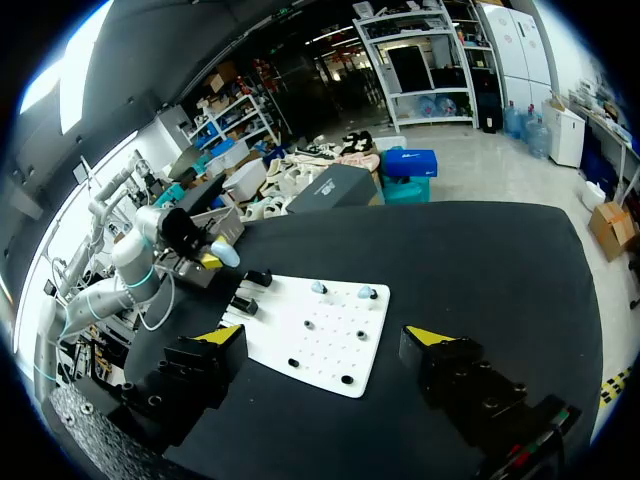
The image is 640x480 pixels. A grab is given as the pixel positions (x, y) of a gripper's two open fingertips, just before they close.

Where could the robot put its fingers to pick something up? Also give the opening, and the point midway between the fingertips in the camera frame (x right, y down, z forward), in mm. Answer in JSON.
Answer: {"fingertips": [[368, 277], [369, 312]], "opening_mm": 56, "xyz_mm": [62, 60, 286]}

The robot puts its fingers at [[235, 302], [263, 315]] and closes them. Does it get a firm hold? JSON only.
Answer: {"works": true}

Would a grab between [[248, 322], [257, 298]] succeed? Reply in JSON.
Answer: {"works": true}

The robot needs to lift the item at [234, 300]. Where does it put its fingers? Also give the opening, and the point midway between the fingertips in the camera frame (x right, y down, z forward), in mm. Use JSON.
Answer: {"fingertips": [[243, 320], [252, 296]], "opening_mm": 49, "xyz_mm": [-137, 103, 351]}

